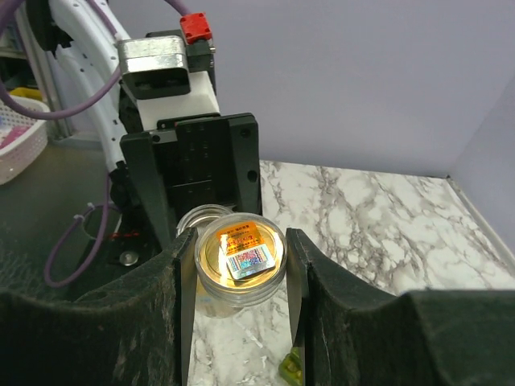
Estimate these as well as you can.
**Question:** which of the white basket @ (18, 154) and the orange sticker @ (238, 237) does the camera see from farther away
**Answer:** the white basket

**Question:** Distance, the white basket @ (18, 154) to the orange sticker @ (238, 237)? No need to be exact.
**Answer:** approximately 67 centimetres

